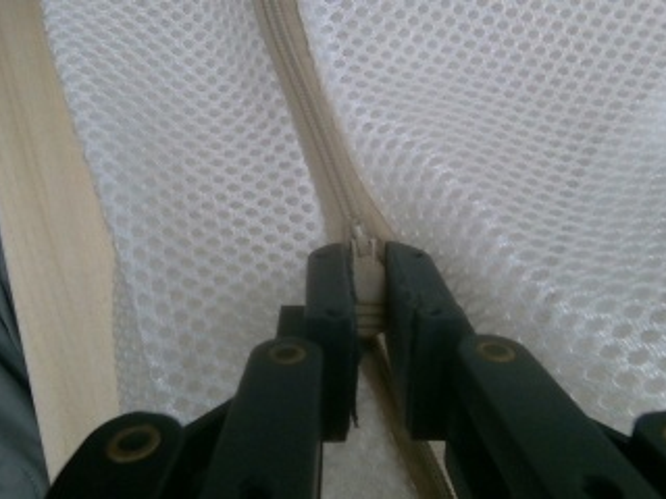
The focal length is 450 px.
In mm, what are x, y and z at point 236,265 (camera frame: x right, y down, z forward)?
(-21, 3, 97)

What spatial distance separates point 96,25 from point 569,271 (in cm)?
15.7

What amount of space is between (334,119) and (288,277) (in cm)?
3.9

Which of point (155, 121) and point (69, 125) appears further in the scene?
point (69, 125)

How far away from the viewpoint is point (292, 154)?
0.350ft

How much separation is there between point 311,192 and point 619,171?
0.089m

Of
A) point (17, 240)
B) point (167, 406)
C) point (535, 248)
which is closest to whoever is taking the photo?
point (167, 406)

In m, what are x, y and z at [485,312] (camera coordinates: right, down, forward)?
(0.034, 0.014, 0.100)

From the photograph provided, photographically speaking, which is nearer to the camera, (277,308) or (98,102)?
(277,308)

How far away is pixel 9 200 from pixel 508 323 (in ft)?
0.506

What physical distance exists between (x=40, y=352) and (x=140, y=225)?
0.231 feet

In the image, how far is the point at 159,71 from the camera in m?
0.136

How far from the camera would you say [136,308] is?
0.095 m

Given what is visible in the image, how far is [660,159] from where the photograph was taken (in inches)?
4.97

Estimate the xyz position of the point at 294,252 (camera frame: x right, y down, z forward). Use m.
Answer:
(-0.008, 0.001, 0.098)

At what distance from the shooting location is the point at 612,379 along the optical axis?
0.098 m

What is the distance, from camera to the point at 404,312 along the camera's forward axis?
0.076 m

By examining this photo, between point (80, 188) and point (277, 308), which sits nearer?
point (277, 308)

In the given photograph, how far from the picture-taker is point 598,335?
0.370ft

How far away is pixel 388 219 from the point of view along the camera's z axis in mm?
101

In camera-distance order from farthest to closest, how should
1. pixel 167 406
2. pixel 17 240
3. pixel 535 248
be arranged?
1. pixel 17 240
2. pixel 535 248
3. pixel 167 406

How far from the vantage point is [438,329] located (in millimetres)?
71

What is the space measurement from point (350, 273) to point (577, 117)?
0.302ft
